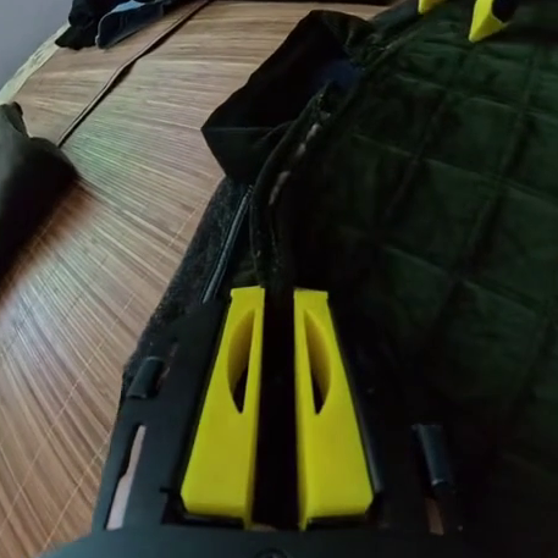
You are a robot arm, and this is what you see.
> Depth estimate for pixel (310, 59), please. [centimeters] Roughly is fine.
Its depth is about 30 cm.
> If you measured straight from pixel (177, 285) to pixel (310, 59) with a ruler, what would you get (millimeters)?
Roughly 251 mm in a straight line.
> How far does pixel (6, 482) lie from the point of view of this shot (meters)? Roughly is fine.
0.25 m.
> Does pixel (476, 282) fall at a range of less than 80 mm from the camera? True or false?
false
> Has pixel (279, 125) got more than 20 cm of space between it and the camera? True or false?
true
